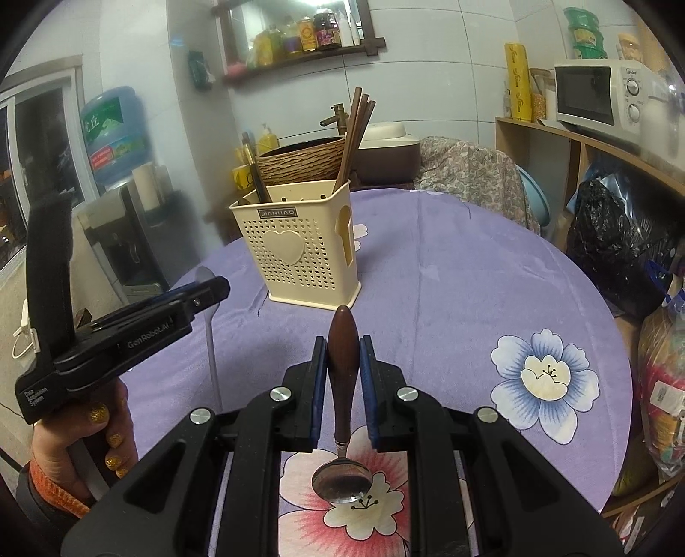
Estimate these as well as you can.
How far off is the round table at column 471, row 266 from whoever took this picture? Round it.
around 37 centimeters
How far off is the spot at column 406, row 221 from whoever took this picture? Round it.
around 51 centimeters
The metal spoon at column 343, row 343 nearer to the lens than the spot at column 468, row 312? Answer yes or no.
yes
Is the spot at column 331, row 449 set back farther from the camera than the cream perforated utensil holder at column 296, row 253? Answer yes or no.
no
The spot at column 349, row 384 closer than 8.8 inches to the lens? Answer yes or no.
yes
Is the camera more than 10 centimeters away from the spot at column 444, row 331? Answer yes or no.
yes
